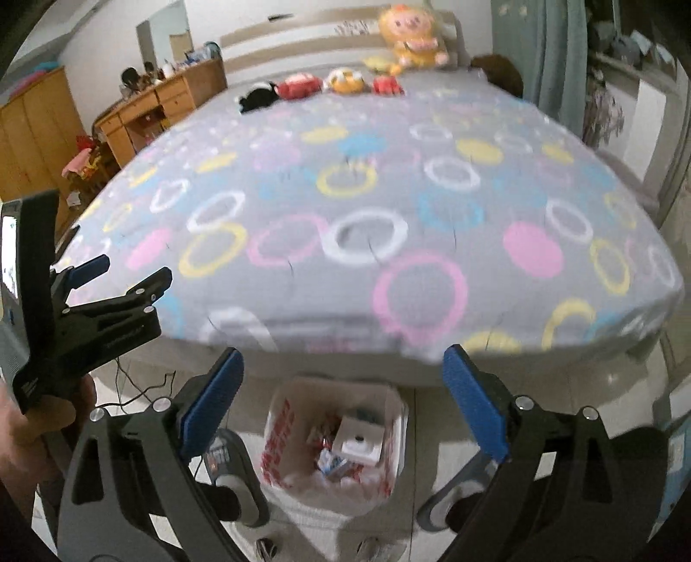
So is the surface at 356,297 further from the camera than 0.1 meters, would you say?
Yes
